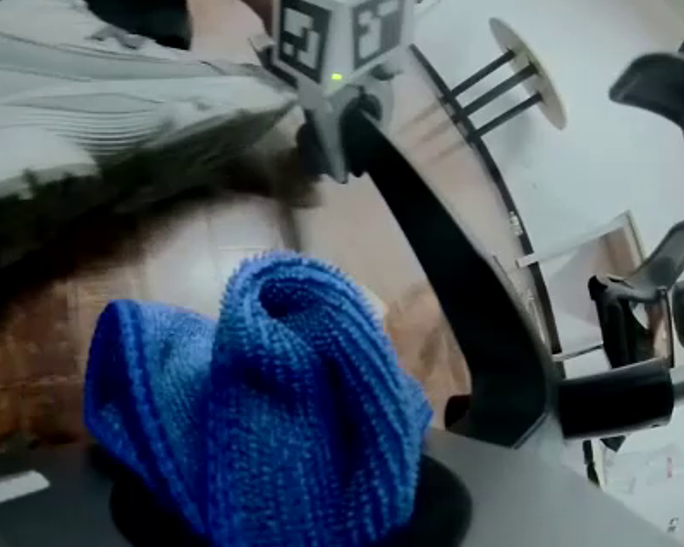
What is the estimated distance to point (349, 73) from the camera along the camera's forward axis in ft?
0.52

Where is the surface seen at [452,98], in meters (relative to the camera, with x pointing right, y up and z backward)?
(1.077, 1.594, -2.125)

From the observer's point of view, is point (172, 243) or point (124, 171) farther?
point (172, 243)

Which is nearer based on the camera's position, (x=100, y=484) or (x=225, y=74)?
(x=100, y=484)

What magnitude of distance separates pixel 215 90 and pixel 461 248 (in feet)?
0.64

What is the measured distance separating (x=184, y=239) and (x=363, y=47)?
18.9cm

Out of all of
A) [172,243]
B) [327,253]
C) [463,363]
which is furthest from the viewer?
[463,363]

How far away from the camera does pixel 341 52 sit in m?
0.14

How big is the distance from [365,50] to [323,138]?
0.09m

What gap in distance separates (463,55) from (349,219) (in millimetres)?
2876

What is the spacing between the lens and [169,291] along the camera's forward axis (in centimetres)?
15.4

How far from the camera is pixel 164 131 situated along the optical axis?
0.09 metres

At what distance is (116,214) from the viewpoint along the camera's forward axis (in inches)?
5.44

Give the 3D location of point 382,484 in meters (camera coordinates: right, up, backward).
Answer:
(0.012, -0.050, -0.053)

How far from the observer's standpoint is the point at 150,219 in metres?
0.16

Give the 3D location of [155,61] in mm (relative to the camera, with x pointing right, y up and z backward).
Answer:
(-82, 101, -81)

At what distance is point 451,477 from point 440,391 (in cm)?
35.4

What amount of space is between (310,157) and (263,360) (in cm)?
28.2

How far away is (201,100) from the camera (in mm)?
98

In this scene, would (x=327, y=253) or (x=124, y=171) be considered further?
(x=327, y=253)

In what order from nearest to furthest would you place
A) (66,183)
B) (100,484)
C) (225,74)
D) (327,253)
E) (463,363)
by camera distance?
(100,484) → (66,183) → (225,74) → (327,253) → (463,363)

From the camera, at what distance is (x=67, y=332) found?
9.8 cm

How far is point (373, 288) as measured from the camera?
0.32m
